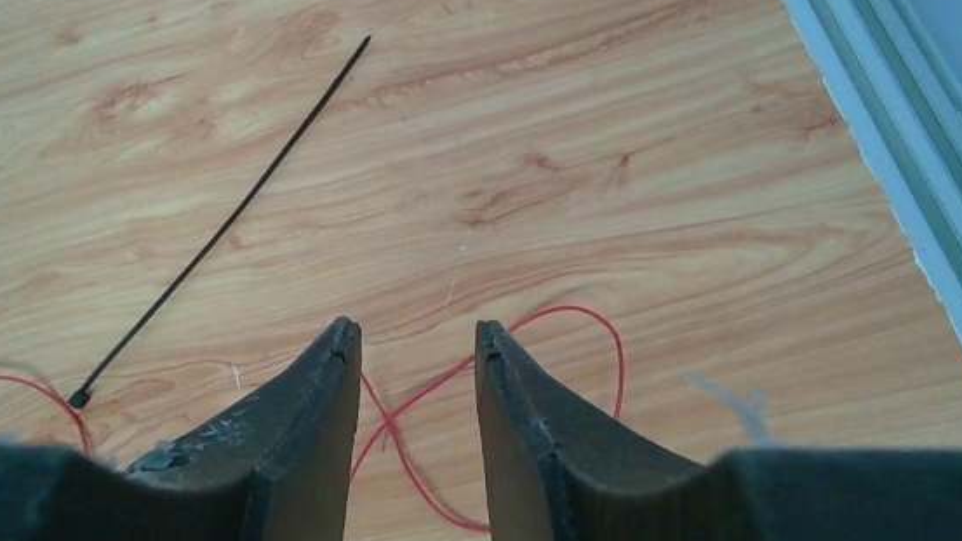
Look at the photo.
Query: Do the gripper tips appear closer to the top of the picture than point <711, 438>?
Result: Yes.
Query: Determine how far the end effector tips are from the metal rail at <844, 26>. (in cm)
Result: 32.8 centimeters.
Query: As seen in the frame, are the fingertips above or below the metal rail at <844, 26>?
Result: Below.
